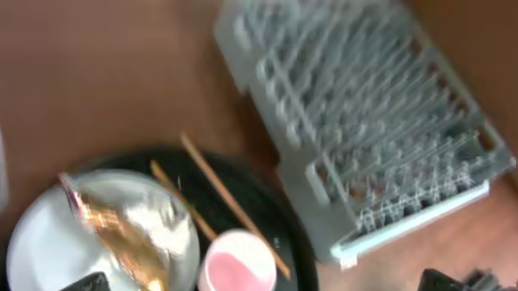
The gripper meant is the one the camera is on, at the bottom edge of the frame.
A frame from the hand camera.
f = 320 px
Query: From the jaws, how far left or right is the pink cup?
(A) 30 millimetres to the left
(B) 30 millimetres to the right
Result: (A)
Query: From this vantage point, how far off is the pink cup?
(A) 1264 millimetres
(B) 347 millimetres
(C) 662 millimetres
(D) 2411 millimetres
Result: (B)
